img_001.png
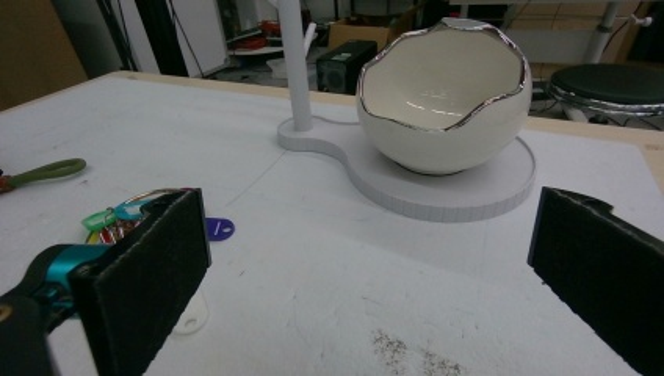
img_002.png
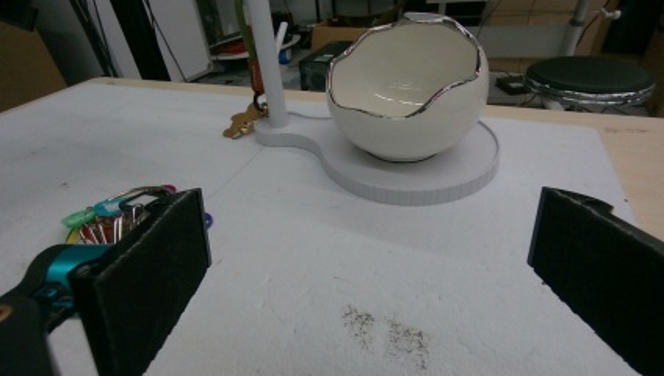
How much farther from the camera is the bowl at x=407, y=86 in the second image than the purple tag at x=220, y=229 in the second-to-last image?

6.8 cm

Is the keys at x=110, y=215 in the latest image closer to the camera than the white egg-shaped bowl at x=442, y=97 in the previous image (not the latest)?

yes

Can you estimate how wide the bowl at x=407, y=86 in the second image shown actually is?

around 12.7 cm

